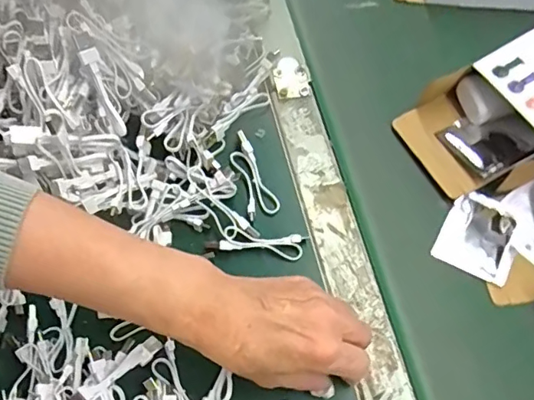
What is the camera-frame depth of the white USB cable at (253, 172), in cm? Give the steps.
Edge pixels: (240, 130), (268, 215)
Physical size across the line of sight ≈ 7.6 cm
Size in pixels = √((268 − 240)² + (215 − 130)²) = 89 px
Focal length ≈ 510 px
Depth = focal length × physical size / size in pixels = 510 × 7.6 / 89 = 43.6 cm
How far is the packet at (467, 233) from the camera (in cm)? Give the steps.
Edge pixels: (442, 223), (514, 256)
Physical size across the line of sight ≈ 6.7 cm
Size in pixels = √((514 − 442)² + (256 − 223)²) = 79 px
Depth = focal length × physical size / size in pixels = 510 × 6.7 / 79 = 43.3 cm
